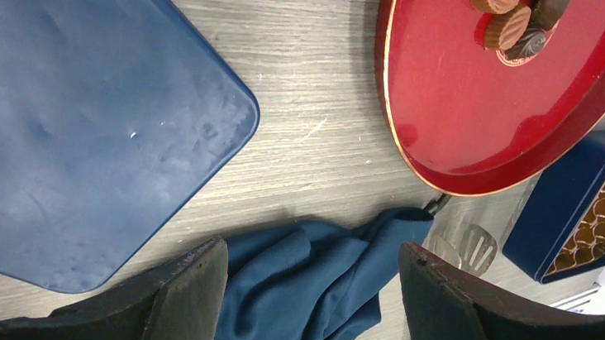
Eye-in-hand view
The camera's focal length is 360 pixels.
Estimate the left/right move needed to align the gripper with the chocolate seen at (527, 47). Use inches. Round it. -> It's 7 inches to the right.
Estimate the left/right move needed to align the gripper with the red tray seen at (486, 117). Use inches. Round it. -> It's 6 inches to the right.
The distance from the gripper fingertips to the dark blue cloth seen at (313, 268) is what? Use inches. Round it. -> Distance is 6 inches.
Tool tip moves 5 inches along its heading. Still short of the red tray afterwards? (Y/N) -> Y
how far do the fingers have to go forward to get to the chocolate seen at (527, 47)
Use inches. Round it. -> About 7 inches, forward only.
